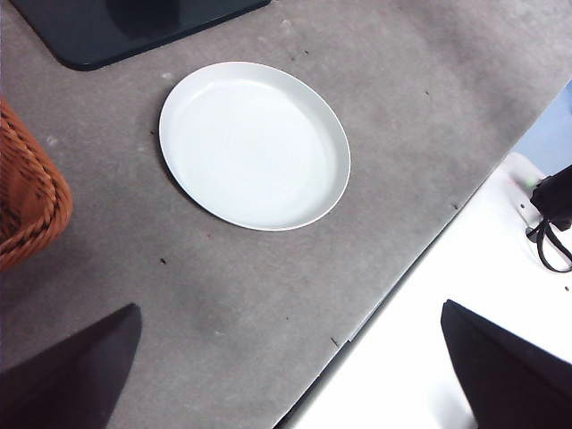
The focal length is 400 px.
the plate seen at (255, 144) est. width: 18.7 cm
